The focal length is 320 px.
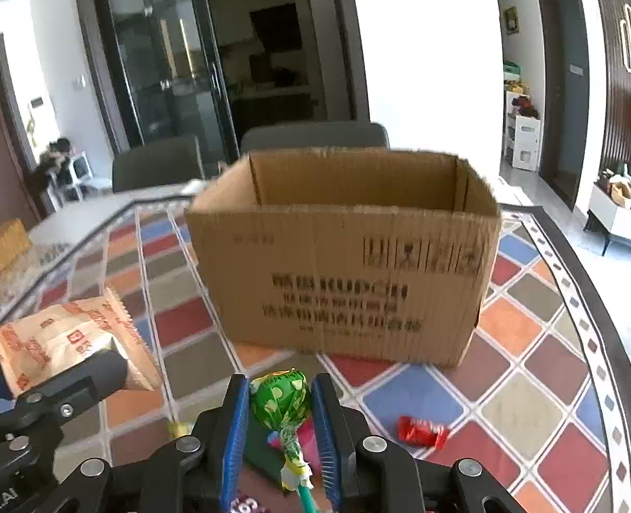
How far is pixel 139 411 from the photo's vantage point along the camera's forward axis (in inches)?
9.58

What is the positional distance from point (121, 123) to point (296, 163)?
1929 millimetres

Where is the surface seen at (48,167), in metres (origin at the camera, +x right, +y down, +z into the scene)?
(-1.752, -0.683, 1.564)

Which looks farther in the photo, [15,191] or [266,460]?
[15,191]

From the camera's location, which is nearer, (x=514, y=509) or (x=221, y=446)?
(x=514, y=509)

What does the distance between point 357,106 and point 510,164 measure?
2.707 m

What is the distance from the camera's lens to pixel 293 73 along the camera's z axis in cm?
313.5

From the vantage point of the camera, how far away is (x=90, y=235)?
0.627 meters

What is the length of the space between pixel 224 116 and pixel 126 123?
71.4cm

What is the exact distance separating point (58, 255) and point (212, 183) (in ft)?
1.901

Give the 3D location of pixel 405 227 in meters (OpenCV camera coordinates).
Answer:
(0.055, -0.019, 0.194)

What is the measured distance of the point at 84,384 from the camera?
0.280 ft

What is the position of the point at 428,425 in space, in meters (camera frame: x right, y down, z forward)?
(0.087, 0.122, 0.206)

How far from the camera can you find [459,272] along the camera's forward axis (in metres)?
0.203

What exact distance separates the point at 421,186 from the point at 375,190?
0.049 meters

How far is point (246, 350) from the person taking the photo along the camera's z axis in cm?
30.4

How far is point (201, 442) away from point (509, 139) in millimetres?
3899

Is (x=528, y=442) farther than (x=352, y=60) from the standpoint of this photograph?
No

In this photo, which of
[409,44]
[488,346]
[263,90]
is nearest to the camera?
[488,346]

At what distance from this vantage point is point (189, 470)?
0.197ft

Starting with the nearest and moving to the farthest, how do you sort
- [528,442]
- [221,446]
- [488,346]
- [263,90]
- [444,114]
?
[221,446], [528,442], [488,346], [444,114], [263,90]

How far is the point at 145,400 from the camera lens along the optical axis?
0.255 meters

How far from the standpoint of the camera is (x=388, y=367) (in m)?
0.273
